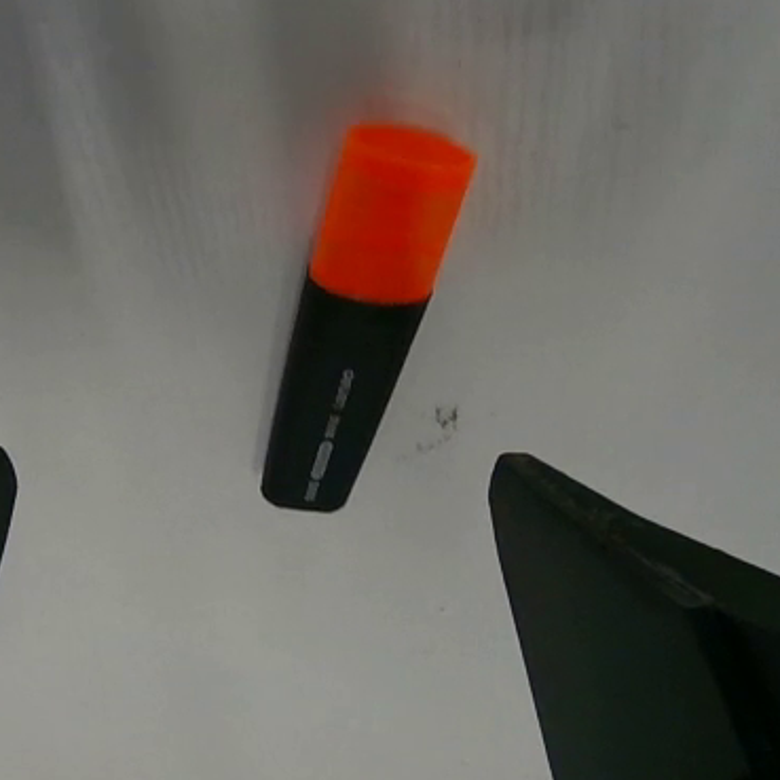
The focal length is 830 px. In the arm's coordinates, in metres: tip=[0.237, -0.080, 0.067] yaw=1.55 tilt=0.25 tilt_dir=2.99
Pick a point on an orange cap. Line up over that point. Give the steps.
Orange cap: at (402, 176)
Where the gripper would land: (253, 313)
Offset right in the image ≈ 0.028 m
Offset up in the image ≈ 0.040 m
Image right, in the arm's axes = (cos(yaw), sin(yaw)) = (cos(1.55), sin(1.55)) = (0.021, 1.000)
Image up, in the arm's axes = (-sin(yaw), cos(yaw)) = (-1.000, 0.021)
Move = offset right · image right + offset up · image up = 0.028 · (0.021, 1.000) + 0.040 · (-1.000, 0.021) = (-0.039, 0.029) m
New position = tip + move = (0.237, -0.080) + (-0.039, 0.029) = (0.198, -0.051) m
Distance to move = √((-0.039)² + 0.029²) = 0.049 m
Lined up before the move (within 0.02 m)? 0.049 ≥ 0.02, so no
